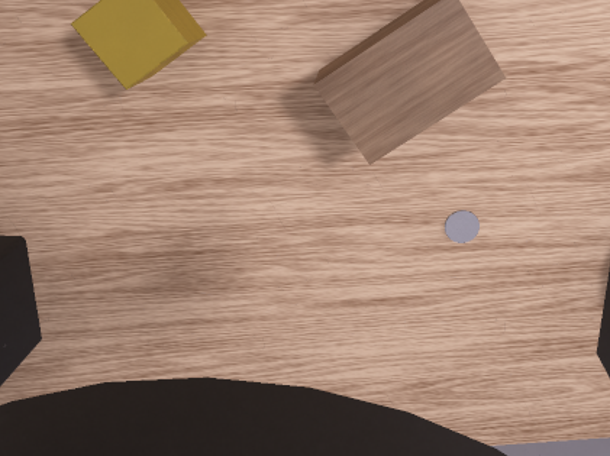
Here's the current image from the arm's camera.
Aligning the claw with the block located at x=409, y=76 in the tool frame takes 2.5 cm to the right and 0.3 cm up.
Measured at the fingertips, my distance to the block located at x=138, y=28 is 22.5 cm.
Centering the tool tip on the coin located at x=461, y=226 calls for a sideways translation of 6.0 cm to the right.
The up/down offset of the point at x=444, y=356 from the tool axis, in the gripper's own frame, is 19.1 cm down.
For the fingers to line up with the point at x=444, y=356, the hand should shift 5.3 cm to the right.
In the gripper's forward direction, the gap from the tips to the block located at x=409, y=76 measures 19.5 cm.
